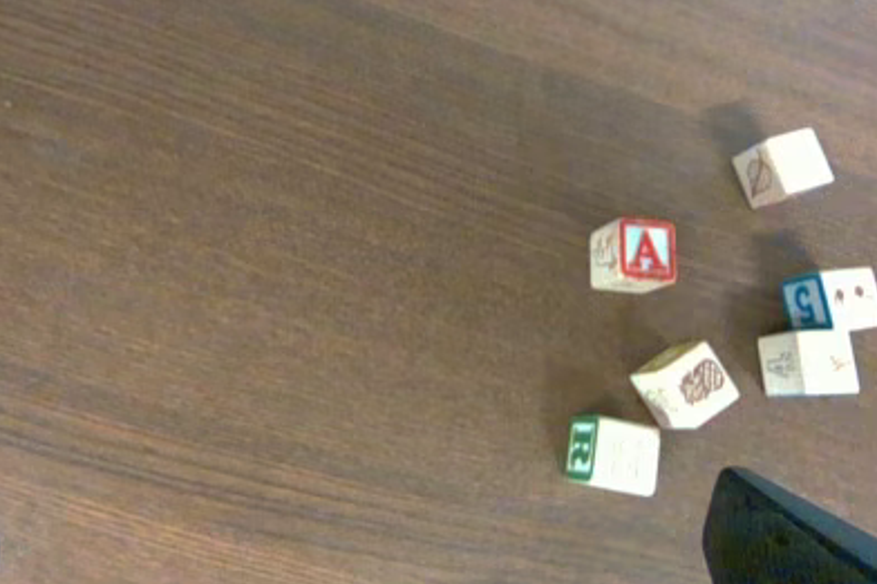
Question: If the picture were flipped upside down, would the cube @ <784, 166> be below the block @ <683, 385>?
(A) no (B) yes
Answer: B

Question: Relative to the gripper, which way, left or right in the camera view, is the cube @ <784, 166>'s sideways misalignment?
(A) left (B) right
Answer: B

